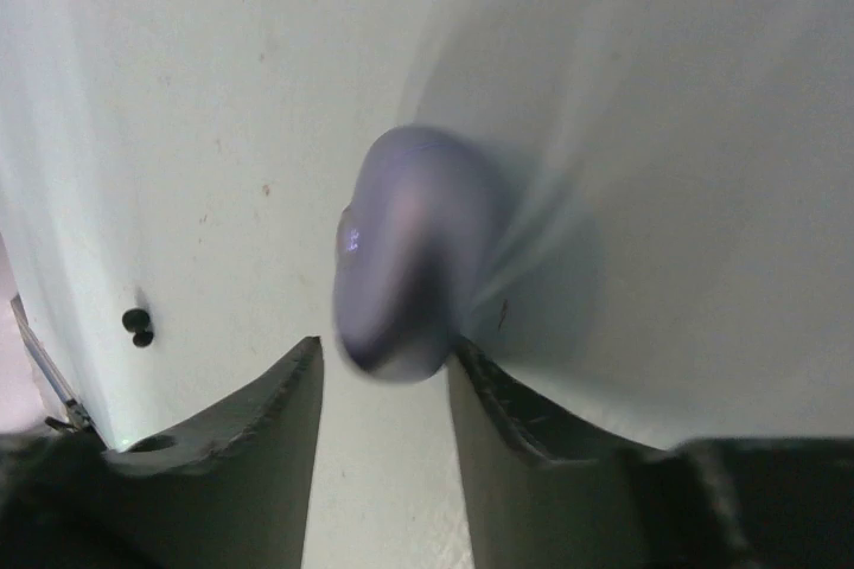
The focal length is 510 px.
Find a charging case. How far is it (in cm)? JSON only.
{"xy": [415, 249], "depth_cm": 11.6}
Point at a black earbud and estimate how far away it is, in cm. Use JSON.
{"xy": [136, 327], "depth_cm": 33.1}
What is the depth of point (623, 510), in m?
0.05
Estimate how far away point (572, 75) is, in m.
0.10
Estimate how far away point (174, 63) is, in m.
0.21
